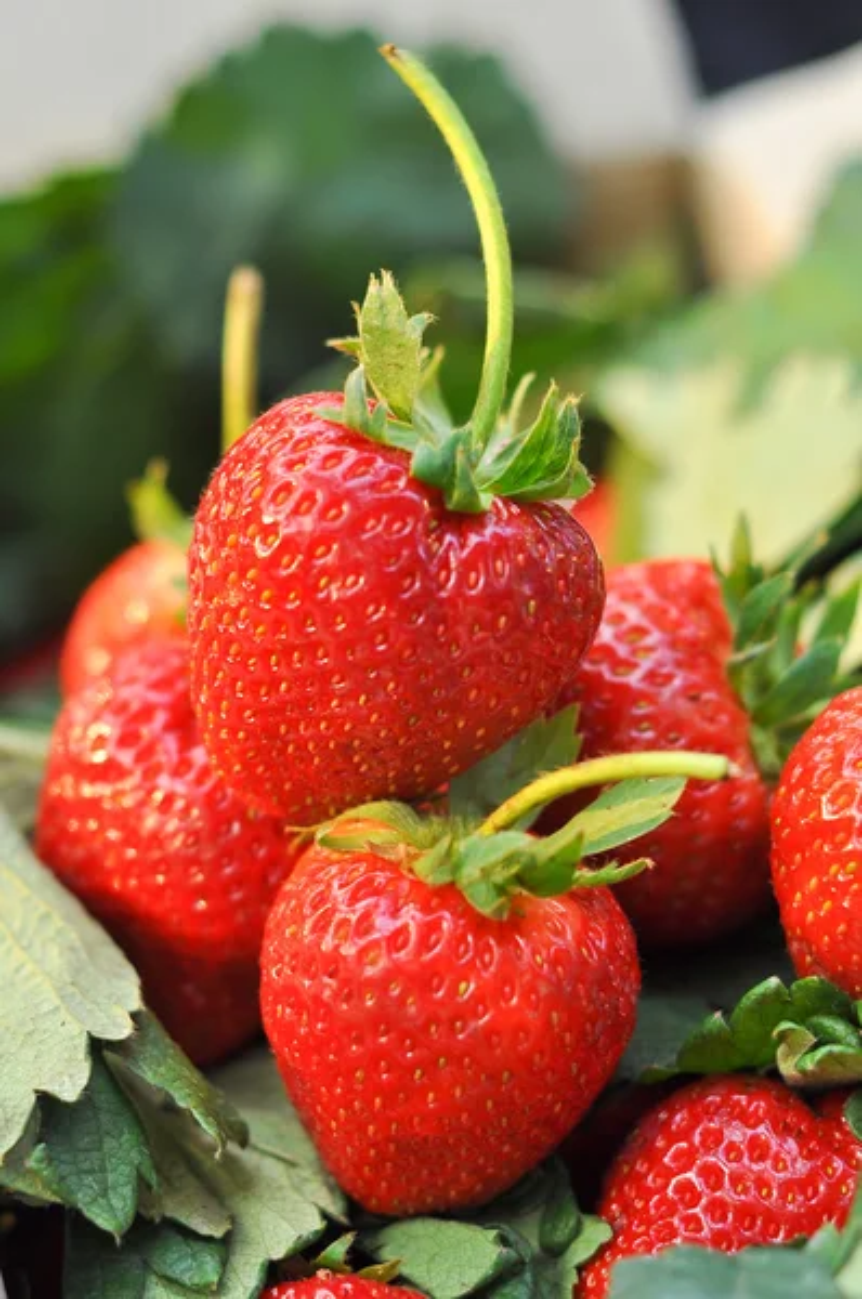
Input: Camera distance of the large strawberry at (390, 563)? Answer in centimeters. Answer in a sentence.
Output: The camera sees the large strawberry at (390, 563) at a depth of 22.7cm.
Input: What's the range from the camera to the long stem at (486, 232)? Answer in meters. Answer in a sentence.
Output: From the lens, the long stem at (486, 232) is about 0.231m away.
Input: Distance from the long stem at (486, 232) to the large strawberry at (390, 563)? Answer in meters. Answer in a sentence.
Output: Taking depth into account, the large strawberry at (390, 563) and the long stem at (486, 232) are 0.032m apart.
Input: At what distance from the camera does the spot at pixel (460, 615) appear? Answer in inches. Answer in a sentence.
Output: The spot at pixel (460, 615) is at a depth of 9.0in.
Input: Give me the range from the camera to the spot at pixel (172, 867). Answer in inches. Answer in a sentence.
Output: Seen from the camera, the spot at pixel (172, 867) lies at a depth of 10.2in.
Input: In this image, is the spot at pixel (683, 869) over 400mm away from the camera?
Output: No.
